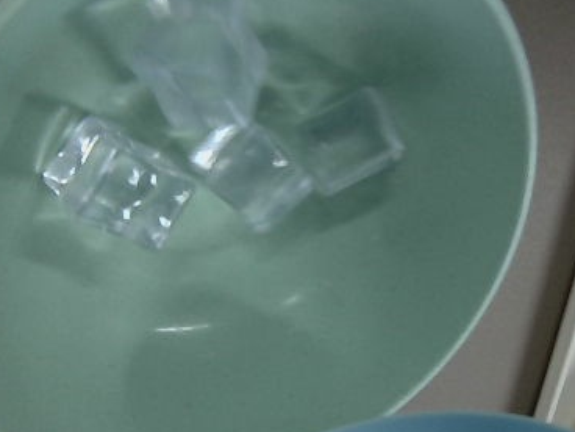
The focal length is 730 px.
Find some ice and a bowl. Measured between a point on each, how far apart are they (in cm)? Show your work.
Ice: at (110, 179), depth ≈ 17.6 cm
Bowl: at (127, 368), depth ≈ 19.3 cm
Offset in the image plane ≈ 4.8 cm
Depth offset = 19.3 - 17.6 = 1.7 cm
Distance = √(offset in the image plane² + depth offset²) = √(4.8² + 1.7²) = 5.1 cm
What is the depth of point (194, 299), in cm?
20.4
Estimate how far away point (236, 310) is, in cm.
21.2
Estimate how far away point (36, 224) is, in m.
0.173
